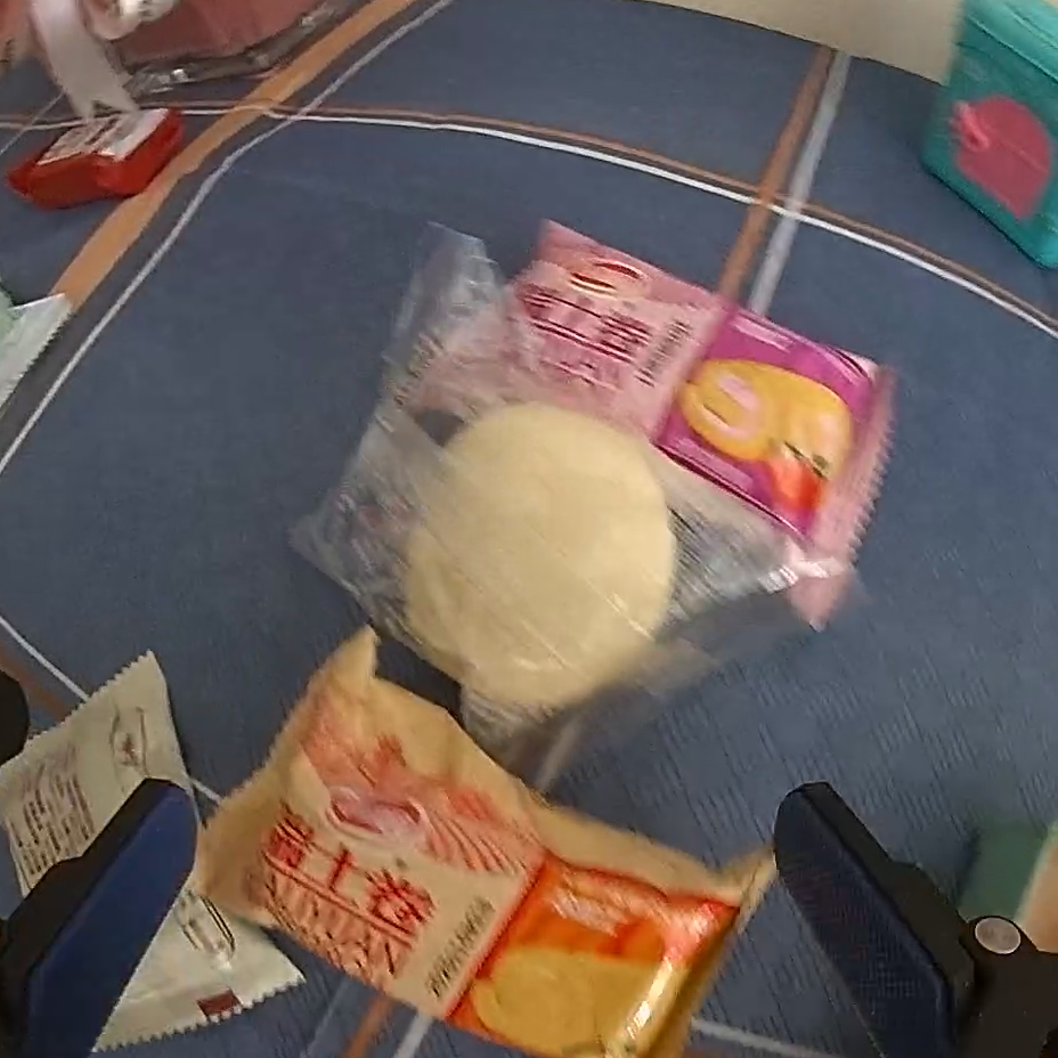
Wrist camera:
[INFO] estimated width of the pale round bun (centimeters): 4.5
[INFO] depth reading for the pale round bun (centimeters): 11.6
